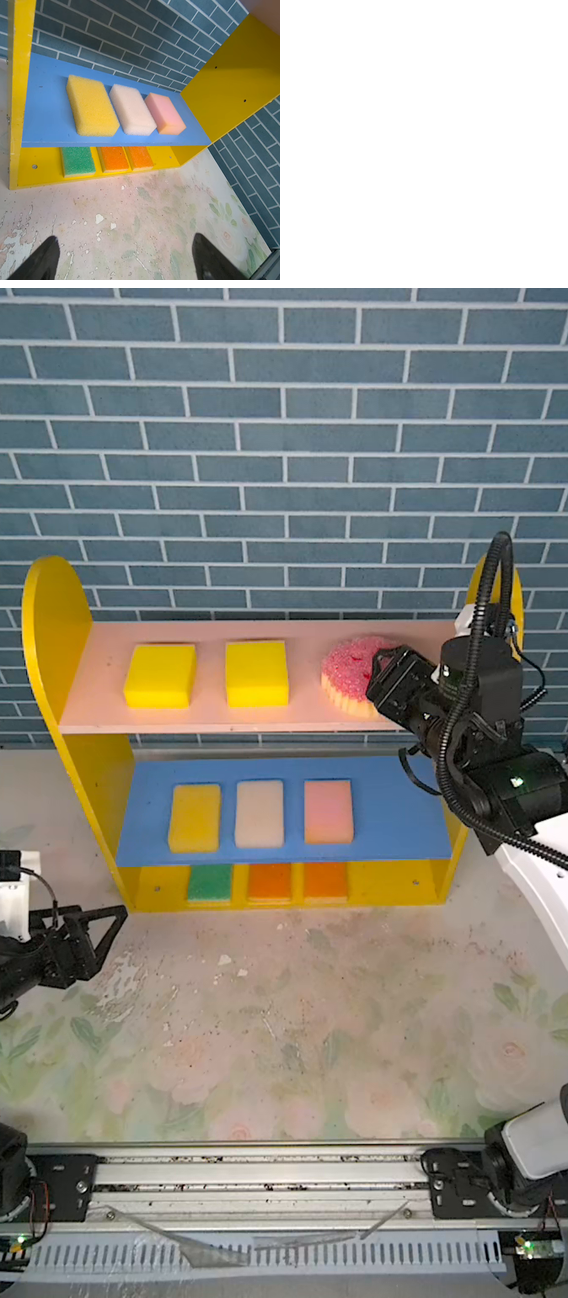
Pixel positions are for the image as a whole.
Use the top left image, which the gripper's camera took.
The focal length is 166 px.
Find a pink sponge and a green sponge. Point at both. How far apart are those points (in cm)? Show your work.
Pink sponge: pixel (165, 115), depth ≈ 38.3 cm
Green sponge: pixel (77, 161), depth ≈ 37.4 cm
Difference in the image plane ≈ 22.2 cm
Depth difference = 38.3 − 37.4 = 0.9 cm
Distance = √(difference in the image plane² + depth difference²) = √(22.2² + 0.9²) = 22.2 cm
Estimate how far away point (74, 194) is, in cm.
36.4
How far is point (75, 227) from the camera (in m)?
0.331
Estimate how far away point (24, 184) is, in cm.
31.5
